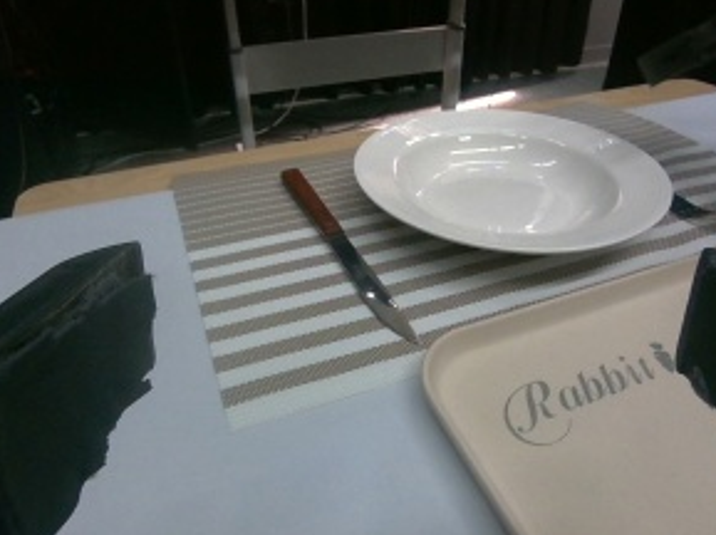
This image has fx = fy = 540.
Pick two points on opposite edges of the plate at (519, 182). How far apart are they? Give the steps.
Actual size: about 20.7 cm
Edge pixels: (354, 167), (670, 196)
Size in the image = sqrt((670 - 354)^2 + (196 - 167)^2) = 317 px
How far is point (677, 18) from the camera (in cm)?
123.2
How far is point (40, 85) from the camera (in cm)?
169.0
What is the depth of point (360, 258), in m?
0.339
